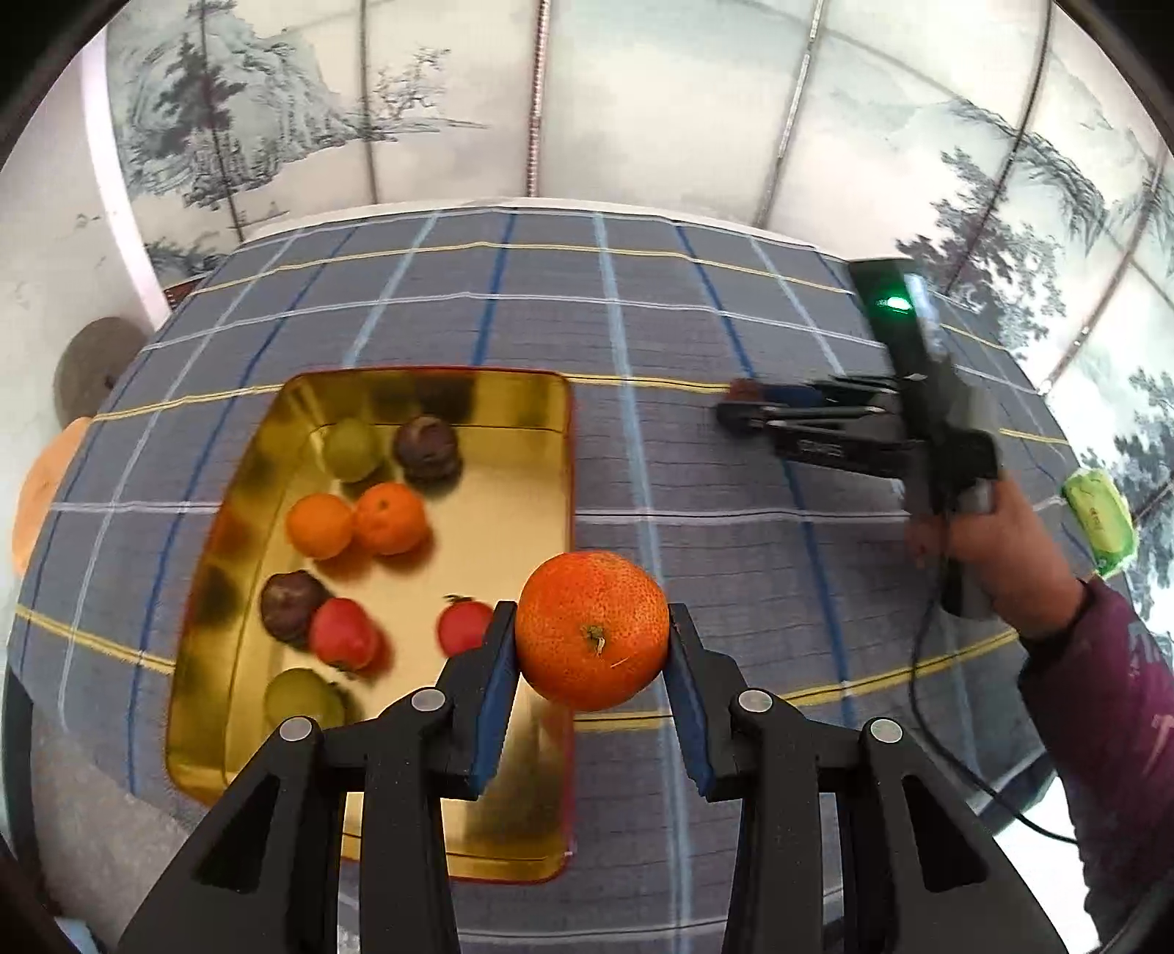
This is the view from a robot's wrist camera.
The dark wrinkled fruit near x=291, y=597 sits 16 cm from the camera.
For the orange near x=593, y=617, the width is 4 cm.
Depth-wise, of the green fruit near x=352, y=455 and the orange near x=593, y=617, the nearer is the orange.
